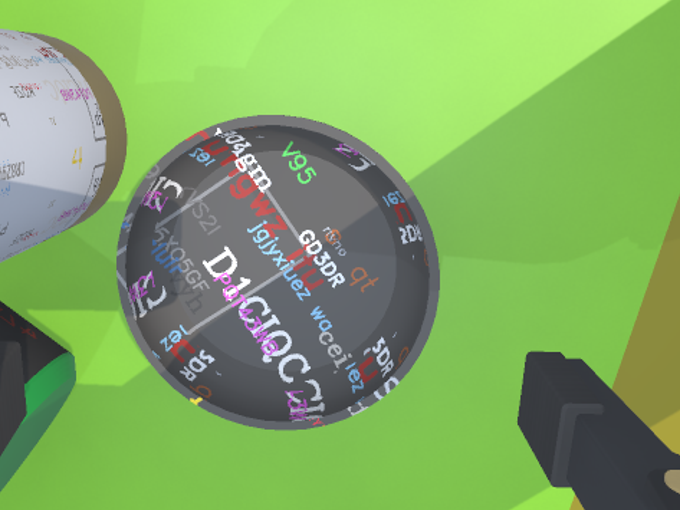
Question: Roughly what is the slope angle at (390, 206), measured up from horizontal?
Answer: 47°

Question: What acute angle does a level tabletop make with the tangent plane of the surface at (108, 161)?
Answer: 89°

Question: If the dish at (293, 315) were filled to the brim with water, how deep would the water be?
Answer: 0.6 inches

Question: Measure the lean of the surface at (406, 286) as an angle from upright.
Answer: 44°

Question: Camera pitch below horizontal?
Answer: 75°

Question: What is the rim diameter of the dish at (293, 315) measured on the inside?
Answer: 3.1 inches

